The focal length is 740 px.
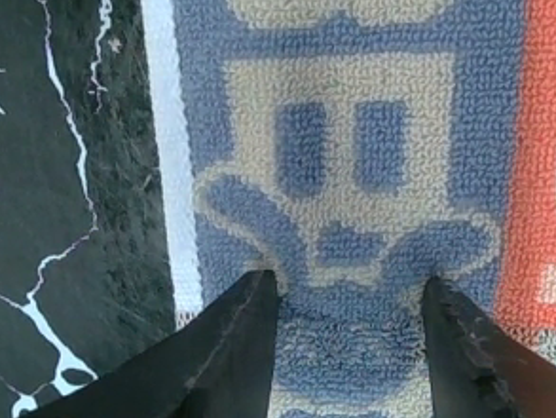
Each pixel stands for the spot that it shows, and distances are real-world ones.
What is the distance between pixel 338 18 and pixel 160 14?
3.4 cm

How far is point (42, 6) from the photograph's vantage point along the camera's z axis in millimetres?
146

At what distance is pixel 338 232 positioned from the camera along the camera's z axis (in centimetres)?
14.3

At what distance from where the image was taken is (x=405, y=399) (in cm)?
15.5

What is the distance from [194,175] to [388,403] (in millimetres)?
62

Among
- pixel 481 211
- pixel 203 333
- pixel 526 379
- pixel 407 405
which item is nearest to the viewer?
pixel 526 379

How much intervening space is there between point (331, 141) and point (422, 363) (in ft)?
0.167

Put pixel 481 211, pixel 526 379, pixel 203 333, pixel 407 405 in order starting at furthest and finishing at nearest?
pixel 407 405
pixel 481 211
pixel 203 333
pixel 526 379

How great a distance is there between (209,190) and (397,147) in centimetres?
3.8

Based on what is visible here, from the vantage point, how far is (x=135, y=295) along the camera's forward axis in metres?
0.165

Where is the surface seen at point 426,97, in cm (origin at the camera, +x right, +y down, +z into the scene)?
(2.7, -2.0, 13.1)

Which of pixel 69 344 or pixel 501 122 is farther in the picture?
pixel 69 344

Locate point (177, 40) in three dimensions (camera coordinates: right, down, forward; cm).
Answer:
(-1.8, -3.1, 13.9)

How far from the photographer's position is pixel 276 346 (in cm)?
15.6

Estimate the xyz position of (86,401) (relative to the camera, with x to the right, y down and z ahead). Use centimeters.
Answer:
(-2.1, 2.2, 8.6)

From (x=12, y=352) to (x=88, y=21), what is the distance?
0.079 m

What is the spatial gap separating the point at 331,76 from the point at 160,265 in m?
0.057

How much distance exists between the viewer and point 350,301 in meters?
0.148

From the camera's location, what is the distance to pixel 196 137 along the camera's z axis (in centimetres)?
14.4

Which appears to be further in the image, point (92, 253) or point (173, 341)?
point (92, 253)

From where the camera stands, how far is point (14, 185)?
0.161 m

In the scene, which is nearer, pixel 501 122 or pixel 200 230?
pixel 501 122

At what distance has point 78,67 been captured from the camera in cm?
14.9
